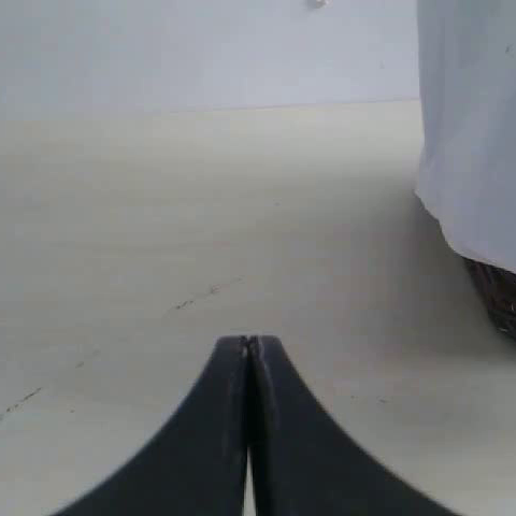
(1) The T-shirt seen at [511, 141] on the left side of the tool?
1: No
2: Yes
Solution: 1
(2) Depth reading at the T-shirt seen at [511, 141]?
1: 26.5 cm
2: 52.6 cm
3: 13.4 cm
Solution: 1
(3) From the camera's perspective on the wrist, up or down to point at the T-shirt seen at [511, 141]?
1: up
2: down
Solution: 1
